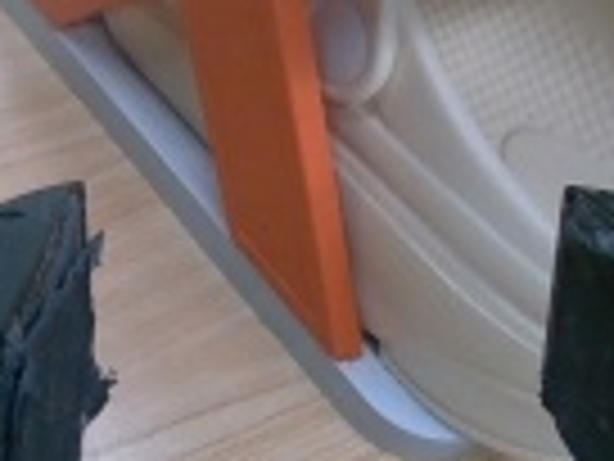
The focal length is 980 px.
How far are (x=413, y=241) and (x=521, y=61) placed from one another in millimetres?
65

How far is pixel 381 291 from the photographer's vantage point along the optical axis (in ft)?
0.652

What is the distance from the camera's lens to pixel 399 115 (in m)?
0.185

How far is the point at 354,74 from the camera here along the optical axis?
0.604ft

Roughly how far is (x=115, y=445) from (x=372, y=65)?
92 millimetres

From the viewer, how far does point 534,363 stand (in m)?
0.180

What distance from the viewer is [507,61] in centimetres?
22.8

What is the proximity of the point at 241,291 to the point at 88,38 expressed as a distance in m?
0.075

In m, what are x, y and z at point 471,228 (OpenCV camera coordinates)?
(0.029, 0.000, 0.180)

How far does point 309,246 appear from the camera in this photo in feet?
0.648

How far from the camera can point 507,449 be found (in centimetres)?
20.0

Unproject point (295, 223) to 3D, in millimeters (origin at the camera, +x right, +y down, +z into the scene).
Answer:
(-3, -1, 197)

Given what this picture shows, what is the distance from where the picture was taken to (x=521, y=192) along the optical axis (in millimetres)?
176

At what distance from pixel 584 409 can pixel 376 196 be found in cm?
9.4

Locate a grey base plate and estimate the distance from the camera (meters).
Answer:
[173,133], 0.232 meters
